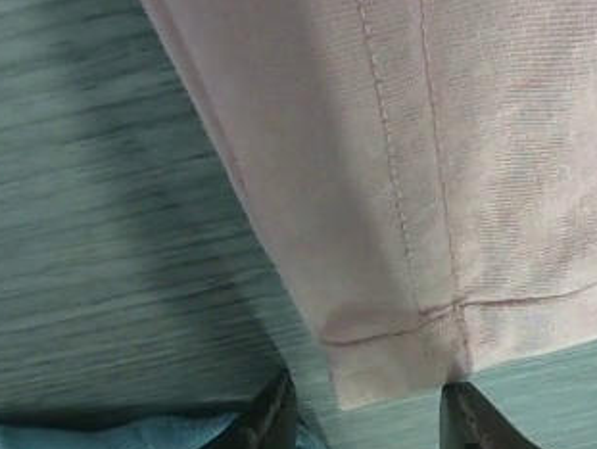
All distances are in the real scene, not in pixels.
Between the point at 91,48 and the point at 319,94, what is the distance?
0.027 metres

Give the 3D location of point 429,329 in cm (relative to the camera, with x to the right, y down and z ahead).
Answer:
(2.3, 1.9, 13.1)

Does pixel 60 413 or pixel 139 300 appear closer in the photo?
pixel 139 300

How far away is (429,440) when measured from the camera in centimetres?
17.4

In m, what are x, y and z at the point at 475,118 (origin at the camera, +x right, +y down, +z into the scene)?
(0.024, -0.014, 0.100)

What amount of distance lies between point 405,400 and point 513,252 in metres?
0.052

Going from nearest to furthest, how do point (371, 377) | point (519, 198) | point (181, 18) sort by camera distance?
point (181, 18) → point (519, 198) → point (371, 377)

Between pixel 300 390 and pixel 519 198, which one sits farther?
pixel 300 390

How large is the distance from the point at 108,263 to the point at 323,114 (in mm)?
42

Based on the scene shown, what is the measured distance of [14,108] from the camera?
0.094 metres

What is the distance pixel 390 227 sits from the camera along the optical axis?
4.53 inches

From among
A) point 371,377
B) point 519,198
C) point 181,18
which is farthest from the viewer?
point 371,377

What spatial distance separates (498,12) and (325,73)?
2.2 cm

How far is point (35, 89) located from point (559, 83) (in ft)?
0.211

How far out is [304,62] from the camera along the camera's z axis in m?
0.092

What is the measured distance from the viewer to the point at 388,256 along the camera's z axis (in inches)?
4.71

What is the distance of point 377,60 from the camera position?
3.63 inches

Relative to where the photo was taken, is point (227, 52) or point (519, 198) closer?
point (227, 52)

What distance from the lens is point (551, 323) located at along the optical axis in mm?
131

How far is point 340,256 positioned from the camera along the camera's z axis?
11.9cm

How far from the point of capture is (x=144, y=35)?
0.088m

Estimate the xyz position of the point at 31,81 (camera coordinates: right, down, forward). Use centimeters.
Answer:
(-3.0, -1.6, 9.2)
